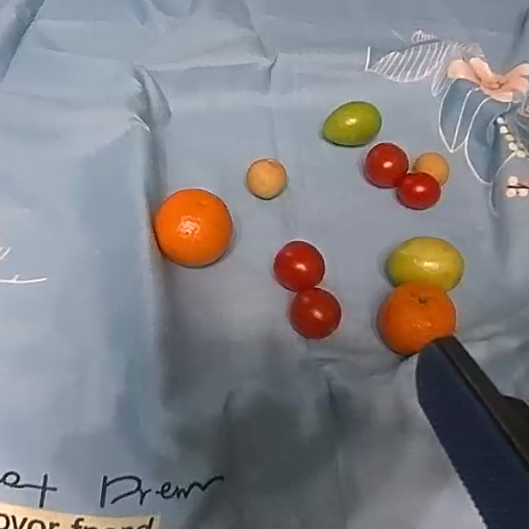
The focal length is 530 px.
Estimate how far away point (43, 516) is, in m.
0.20
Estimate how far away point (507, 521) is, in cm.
6.3
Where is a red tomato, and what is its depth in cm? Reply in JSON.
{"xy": [299, 267], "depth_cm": 28.8}
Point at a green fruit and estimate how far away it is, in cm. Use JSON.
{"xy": [357, 121], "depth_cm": 37.3}
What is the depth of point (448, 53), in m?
0.43
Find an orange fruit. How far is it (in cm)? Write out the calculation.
Pixel: (190, 221)
Edges: (154, 214), (230, 239)
Span in pixels = sqrt((230 - 154)**2 + (239 - 214)**2) = 80 px
Real span ~ 4.5 cm
Depth = focal length * real span / span in pixels = 530 * 4.5 / 80 = 29.8 cm
